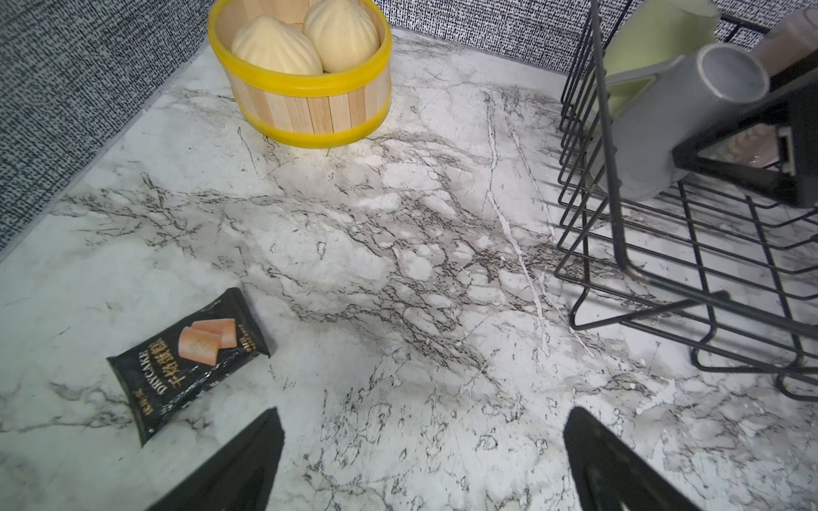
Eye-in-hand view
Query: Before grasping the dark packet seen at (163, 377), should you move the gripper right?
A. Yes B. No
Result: B
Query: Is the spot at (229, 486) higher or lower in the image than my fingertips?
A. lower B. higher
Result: A
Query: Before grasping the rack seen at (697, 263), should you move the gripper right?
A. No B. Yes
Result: B
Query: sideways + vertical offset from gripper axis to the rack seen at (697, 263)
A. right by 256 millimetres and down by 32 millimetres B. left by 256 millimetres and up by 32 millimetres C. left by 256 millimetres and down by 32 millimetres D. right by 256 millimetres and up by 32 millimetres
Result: A
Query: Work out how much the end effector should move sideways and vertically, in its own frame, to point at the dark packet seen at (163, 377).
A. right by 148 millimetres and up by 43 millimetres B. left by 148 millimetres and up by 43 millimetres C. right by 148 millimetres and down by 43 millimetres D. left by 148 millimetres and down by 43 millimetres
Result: D
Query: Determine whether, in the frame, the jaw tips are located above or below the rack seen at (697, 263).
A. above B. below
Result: B
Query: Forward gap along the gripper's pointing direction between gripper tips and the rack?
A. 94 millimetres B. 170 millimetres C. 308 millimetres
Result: B
